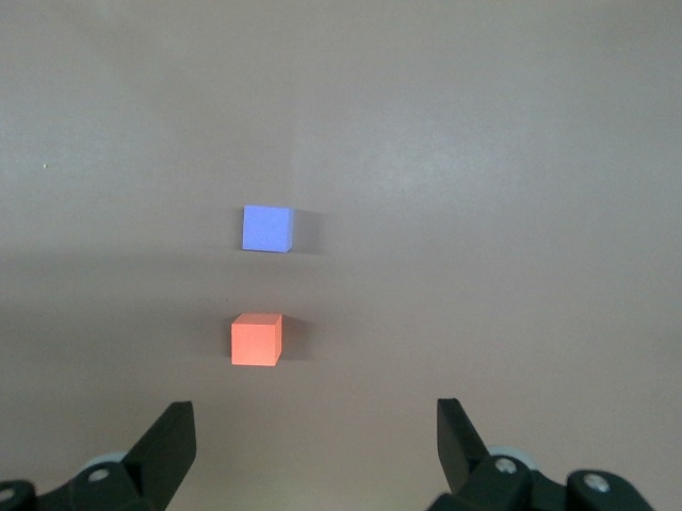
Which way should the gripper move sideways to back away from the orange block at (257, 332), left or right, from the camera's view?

right

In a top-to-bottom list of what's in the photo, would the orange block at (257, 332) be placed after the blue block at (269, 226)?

yes

